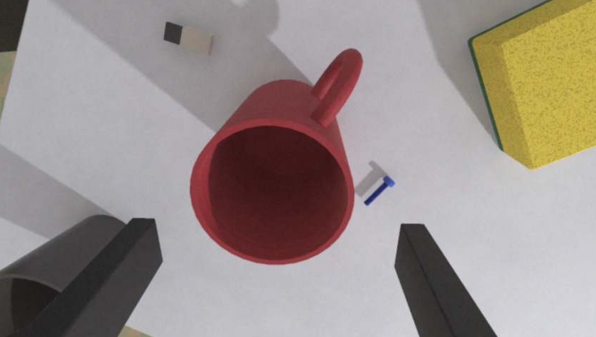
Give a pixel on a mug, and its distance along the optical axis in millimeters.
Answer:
[280, 170], 266 millimeters

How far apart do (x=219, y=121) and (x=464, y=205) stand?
8.26 inches

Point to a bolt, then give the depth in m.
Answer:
(380, 190), 0.266 m

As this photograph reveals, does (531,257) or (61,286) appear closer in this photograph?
(61,286)

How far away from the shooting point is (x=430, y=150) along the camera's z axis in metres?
0.26

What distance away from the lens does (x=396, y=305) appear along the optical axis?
32.2 cm

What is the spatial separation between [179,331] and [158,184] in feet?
0.56

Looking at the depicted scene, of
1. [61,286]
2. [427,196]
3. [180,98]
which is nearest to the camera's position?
[61,286]

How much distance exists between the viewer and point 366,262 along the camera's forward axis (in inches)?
11.93

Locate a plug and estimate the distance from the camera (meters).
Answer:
(189, 38), 0.224 meters

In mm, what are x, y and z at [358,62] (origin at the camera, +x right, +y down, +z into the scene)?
(29, -50, 159)

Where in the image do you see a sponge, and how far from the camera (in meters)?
[542, 80], 0.196 meters

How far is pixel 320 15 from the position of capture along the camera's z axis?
0.22 m

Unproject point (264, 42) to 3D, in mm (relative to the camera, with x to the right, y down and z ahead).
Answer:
(-23, -87, 232)

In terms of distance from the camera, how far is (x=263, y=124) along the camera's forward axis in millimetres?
142

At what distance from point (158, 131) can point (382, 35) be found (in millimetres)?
180

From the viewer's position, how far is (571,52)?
0.623 ft

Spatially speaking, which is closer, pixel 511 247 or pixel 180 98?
pixel 180 98

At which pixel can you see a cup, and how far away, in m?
(48,270), 0.215 m

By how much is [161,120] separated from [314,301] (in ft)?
0.71

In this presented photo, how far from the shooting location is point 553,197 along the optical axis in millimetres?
271

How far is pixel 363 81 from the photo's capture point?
240 mm
